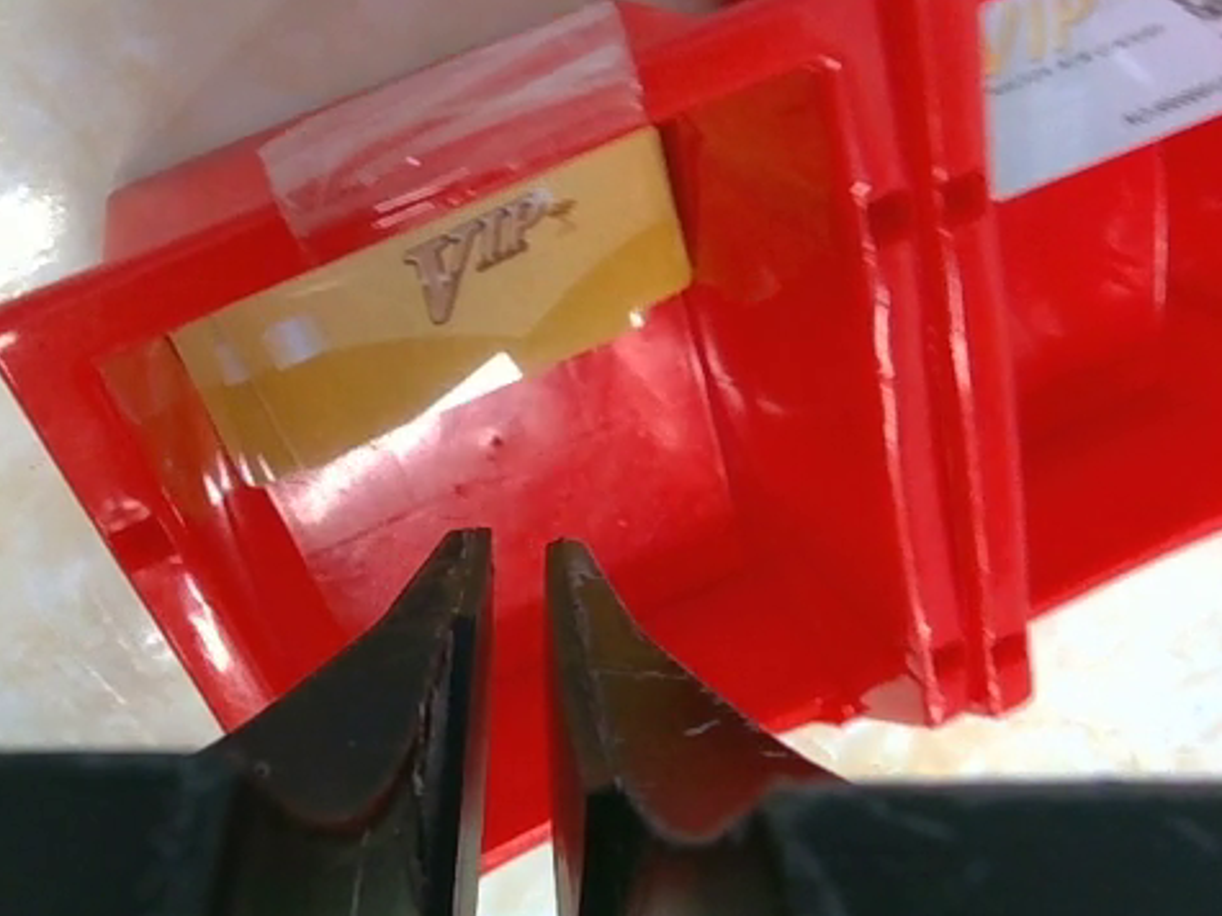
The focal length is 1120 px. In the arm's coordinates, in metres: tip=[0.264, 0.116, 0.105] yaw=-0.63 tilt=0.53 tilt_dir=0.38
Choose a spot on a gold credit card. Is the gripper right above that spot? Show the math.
Gold credit card: at (510, 284)
Going straight down, the gripper lands at: (397, 374)
Gap right in the image ~ 0.023 m
Gap up in the image ~ 0.016 m
Image right, in the arm's axes = (cos(yaw), sin(yaw)) = (cos(-0.63), sin(-0.63)) = (0.808, -0.589)
Image up, in the arm's axes = (-sin(yaw), cos(yaw)) = (0.589, 0.808)
Move = gap right * image right + gap up * image up = 0.023 * (0.808, -0.589) + 0.016 * (0.589, 0.808) = (0.028, -0.001) m
New position = tip + move = (0.264, 0.116) + (0.028, -0.001) = (0.292, 0.115) m
Length of the move = sqrt(0.028**2 + (-0.001)**2) = 0.028 m
Lined up (within 0.02 m)? 0.028 >= 0.02, so no
